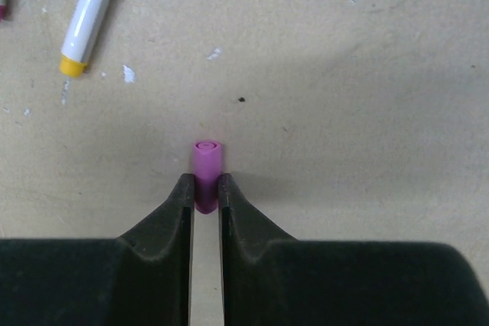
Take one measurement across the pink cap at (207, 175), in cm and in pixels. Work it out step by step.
Real span ≈ 3.4 cm
Endpoints: (207, 140), (207, 213)
Apparent span = 213 - 140 = 73 px
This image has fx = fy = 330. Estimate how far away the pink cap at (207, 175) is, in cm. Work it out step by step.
Depth = focal length × real span / apparent span = 330 × 3.4 / 73 = 15.4 cm
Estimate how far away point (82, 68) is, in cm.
13.4
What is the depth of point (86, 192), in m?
0.164
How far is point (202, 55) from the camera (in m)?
0.132
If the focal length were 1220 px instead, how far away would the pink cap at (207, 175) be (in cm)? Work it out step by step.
Depth = focal length × real span / apparent span = 1220 × 3.4 / 73 = 56.8 cm
